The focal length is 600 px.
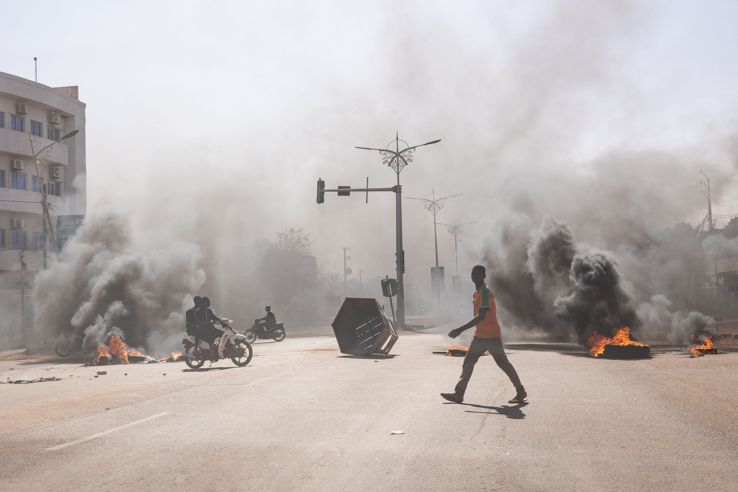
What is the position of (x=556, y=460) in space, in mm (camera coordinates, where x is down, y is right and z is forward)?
(1733, 1517, 4848)

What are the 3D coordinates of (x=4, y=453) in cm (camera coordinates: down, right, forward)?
(184, -324, 532)

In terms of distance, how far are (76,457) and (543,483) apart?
3825 millimetres

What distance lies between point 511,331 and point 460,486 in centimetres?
2534

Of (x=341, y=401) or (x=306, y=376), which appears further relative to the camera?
(x=306, y=376)

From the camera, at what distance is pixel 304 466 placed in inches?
185

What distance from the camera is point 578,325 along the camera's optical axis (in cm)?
1877

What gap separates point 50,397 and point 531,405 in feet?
23.5

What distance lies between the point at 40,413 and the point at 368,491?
17.7ft

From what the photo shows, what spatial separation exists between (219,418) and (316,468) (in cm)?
254

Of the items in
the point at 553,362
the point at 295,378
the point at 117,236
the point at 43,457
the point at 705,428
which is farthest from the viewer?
the point at 117,236

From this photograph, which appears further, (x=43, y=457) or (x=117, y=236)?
(x=117, y=236)

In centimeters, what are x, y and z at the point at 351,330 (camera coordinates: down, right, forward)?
(247, -50, 1752)

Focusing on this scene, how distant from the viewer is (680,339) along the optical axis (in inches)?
792

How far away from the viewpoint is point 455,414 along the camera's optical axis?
6934mm

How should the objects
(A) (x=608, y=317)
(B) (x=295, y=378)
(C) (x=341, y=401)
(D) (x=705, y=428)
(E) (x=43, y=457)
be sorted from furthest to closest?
(A) (x=608, y=317) > (B) (x=295, y=378) > (C) (x=341, y=401) > (D) (x=705, y=428) > (E) (x=43, y=457)

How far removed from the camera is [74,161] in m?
46.0

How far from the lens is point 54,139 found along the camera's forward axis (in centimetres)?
4466

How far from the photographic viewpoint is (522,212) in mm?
26938

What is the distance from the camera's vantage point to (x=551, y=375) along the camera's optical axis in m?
11.1

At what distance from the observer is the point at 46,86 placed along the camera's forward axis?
1693 inches

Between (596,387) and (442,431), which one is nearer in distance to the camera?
(442,431)

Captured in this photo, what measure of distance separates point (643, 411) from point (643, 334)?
20.3 metres
